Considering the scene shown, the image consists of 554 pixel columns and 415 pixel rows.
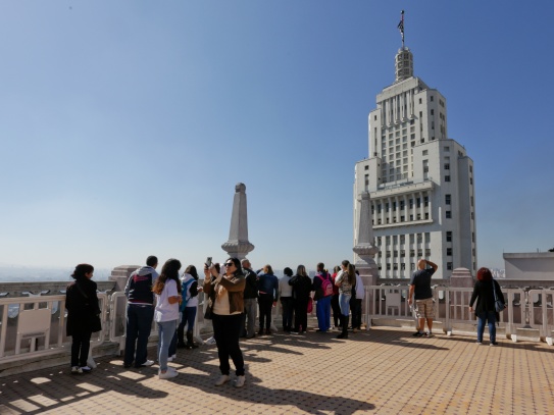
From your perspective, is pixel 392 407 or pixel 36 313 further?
pixel 36 313

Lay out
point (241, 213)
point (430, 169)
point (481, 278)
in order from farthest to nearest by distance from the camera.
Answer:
point (430, 169) > point (241, 213) > point (481, 278)

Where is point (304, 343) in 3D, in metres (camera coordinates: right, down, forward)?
(0.62, 3.08, 8.30)

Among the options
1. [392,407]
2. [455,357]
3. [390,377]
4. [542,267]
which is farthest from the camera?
[542,267]

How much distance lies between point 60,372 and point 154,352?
1.76 m

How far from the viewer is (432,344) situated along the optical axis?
833cm

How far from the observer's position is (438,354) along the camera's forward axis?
286 inches

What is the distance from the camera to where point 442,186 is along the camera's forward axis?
71327mm

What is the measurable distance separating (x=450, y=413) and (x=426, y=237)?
72.6 metres

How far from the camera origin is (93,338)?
762cm

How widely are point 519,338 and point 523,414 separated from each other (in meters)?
5.85

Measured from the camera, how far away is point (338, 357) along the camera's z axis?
6845 mm

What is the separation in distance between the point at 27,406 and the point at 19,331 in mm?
1493

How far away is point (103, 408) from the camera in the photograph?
4222 millimetres

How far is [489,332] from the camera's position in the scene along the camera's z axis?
9113mm

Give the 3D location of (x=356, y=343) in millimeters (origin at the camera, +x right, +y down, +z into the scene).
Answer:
(1810, 3098, 8360)

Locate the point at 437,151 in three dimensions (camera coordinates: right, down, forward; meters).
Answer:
(31.65, -11.07, 72.89)

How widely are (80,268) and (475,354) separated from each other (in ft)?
24.5

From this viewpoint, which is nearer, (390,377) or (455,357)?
(390,377)

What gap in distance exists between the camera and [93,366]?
19.4ft

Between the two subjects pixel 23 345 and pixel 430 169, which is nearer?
pixel 23 345

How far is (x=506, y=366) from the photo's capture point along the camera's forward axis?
6.27m

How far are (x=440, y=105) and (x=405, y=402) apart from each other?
285ft
